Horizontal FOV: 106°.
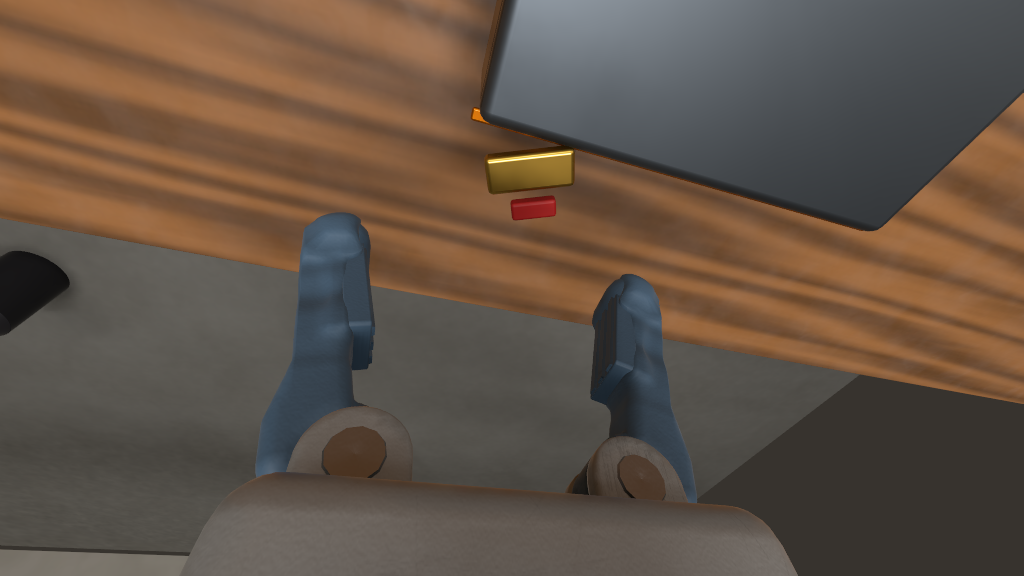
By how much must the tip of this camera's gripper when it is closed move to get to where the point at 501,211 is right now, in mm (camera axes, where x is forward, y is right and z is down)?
(220, -3, -63)

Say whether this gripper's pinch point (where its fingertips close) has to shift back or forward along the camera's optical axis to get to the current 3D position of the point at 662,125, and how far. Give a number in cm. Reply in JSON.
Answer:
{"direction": "forward", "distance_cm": 7.8}

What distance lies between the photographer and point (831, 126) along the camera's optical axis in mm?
205

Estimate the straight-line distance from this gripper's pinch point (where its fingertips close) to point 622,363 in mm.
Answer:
49

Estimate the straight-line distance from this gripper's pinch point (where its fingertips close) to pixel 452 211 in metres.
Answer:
0.231

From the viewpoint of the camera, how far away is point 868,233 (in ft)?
1.239

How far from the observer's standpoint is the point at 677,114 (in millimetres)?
198

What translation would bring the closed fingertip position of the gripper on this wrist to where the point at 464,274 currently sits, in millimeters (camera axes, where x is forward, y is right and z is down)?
(262, -41, -9)

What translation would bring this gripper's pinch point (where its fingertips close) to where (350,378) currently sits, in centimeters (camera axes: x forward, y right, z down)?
(-4.9, -2.4, 2.2)

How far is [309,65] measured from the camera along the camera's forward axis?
266mm

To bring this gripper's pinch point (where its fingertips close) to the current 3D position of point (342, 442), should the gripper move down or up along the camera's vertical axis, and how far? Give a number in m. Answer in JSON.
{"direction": "down", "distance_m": 0.029}

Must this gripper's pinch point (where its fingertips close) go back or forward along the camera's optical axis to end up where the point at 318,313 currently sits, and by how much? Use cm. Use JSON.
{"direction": "back", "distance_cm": 4.1}

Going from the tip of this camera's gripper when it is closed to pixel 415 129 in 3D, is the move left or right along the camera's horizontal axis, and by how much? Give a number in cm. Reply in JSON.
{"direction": "left", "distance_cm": 6.7}

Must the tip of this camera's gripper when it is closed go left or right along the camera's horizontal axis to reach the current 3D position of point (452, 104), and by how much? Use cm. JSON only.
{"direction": "left", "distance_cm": 3.8}

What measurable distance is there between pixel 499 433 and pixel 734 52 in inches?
85.56

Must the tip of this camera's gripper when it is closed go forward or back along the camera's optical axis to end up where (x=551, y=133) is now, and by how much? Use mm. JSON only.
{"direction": "forward", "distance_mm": 79}

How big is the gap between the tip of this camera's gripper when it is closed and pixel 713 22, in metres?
0.157

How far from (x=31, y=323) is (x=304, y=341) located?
2.295 meters

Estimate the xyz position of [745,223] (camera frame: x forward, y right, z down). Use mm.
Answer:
(363, 219, -61)

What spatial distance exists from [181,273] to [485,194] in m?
1.557
